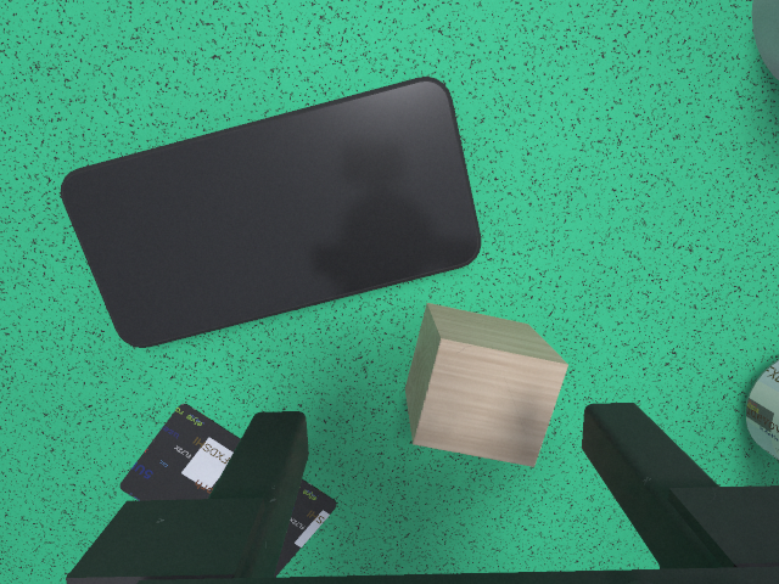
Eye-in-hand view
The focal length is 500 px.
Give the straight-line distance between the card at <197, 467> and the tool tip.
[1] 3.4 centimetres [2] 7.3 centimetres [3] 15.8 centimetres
3
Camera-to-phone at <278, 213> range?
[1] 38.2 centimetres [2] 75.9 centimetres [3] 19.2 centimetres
3
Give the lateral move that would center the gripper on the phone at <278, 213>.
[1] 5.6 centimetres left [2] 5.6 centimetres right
1
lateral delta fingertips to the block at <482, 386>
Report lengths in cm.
1.9 centimetres right.
